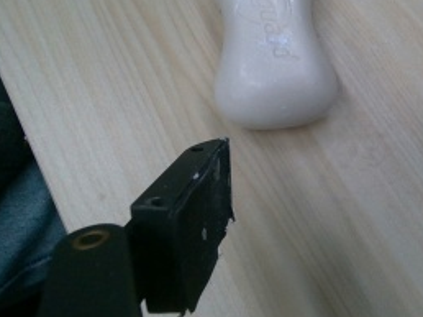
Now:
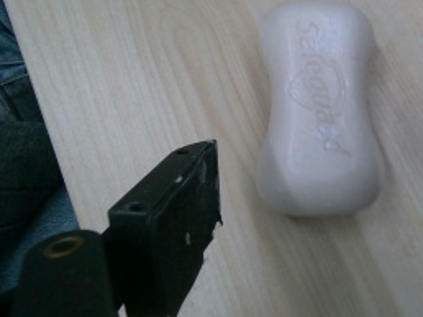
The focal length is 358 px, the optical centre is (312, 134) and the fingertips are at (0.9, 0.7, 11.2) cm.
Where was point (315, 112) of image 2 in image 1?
[263, 25]
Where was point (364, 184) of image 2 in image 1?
[316, 85]
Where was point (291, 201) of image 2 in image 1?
[246, 106]
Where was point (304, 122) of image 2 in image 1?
[253, 34]
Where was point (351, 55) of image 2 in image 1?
out of view
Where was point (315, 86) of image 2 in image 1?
[262, 4]
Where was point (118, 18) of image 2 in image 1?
out of view
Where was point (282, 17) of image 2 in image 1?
out of view
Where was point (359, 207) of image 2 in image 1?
[315, 113]
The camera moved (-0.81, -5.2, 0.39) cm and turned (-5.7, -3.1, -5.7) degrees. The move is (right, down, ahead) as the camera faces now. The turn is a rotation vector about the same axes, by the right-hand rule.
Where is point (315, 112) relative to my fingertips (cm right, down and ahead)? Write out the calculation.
Same point in image 1: (263, 25)
Lens distortion: small
Corrected for the turn = (263, 25) rotated by (5.7, 3.1, 5.7) degrees = (294, -18)
Parallax in y = -18 - 112 = -130 px
Pixels from centre = -18 - 134 = -152 px
Depth = (focal length × move down - pixels from centre × move ahead) / parallax = (358 × (-5.2) - (-152) × 0.39) / (-130) = (-1861.6 - (-59.28)) / (-130) = -1802.32 / (-130) = 13.9 cm
Right of the camera = (x - centre x) × depth / focal length = (315 - 312) × 13.9 / 358 = 0.1 cm
Down from the camera = (y - centre y) × depth / focal length = (112 - 134) × 13.9 / 358 = -0.9 cm
From the fingertips = (right, down, depth) - fingertips = (0.1, -0.9, 13.9) - (0.9, 0.7, 11.2) = (-0.8, -1.6, 2.7) cm
If I closed now, would that point be between the fingertips? no
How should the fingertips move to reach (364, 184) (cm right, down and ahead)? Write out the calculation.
Same point in image 1: (316, 85)
Lens distortion: small
Corrected for the turn = (316, 85) rotated by (5.7, 3.1, 5.7) degrees = (342, 50)
Parallax in y = 50 - 184 = -134 px
Pixels from centre = 50 - 134 = -84 px
Depth = (focal length × move down - pixels from centre × move ahead) / parallax = (358 × (-5.2) - (-84) × 0.39) / (-134) = (-1861.6 - (-32.76)) / (-134) = -1828.84 / (-134) = 13.6 cm
Right of the camera = (x - centre x) × depth / focal length = (364 - 312) × 13.6 / 358 = 2.0 cm
Down from the camera = (y - centre y) × depth / focal length = (184 - 134) × 13.6 / 358 = 1.9 cm
From the fingertips = (right, down, depth) - fingertips = (2.0, 1.9, 13.6) - (0.9, 0.7, 11.2) = (1.1, 1.2, 2.4) cm
If I closed now, would that point be between the fingertips? no
